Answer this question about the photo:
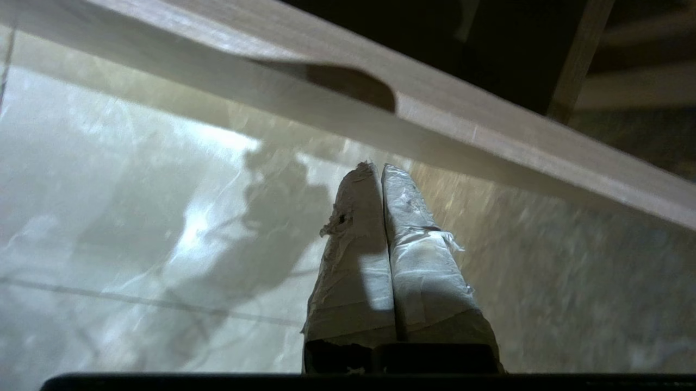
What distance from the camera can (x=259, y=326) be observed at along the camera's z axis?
501 mm

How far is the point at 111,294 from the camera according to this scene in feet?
1.41

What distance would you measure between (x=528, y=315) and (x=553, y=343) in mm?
27

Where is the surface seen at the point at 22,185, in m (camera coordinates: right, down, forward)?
(-0.360, -0.010, 0.378)

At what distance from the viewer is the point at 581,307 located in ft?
0.73

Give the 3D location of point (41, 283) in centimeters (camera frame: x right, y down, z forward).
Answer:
(-36.1, 10.4, 40.3)

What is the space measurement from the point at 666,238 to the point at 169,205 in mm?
464

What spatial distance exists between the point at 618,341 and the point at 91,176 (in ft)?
1.66

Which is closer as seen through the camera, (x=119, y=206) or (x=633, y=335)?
(x=633, y=335)

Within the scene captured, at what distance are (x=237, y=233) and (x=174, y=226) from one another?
0.253 ft

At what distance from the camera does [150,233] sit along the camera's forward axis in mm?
428

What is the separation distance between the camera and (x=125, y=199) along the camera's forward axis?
41.2 centimetres

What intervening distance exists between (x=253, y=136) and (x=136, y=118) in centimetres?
13.3

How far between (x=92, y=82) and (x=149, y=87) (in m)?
0.06

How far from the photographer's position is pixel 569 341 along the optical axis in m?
0.23

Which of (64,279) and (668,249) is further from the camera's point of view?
(64,279)

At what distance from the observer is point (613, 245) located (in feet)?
0.71

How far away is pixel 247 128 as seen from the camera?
44.6 cm

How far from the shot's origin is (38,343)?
41.5 centimetres

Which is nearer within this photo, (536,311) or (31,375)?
(536,311)

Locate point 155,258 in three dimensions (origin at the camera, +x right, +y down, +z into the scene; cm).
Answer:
(-24.4, 8.0, 43.6)
